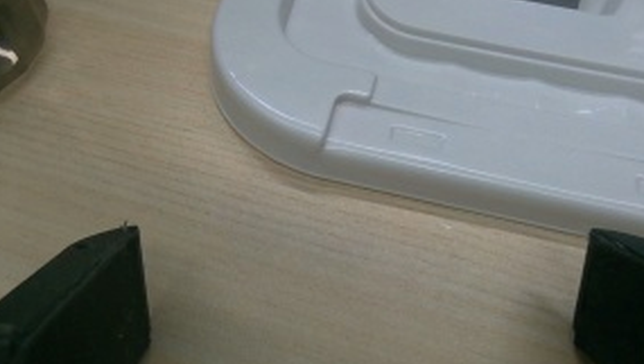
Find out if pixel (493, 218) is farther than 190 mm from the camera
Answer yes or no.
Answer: no
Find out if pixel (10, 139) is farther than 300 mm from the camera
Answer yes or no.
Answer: no
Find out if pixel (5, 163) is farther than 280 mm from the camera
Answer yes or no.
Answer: no
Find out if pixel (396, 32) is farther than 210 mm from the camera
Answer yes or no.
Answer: no
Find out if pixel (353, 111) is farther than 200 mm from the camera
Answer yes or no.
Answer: no
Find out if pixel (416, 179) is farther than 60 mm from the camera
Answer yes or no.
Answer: yes
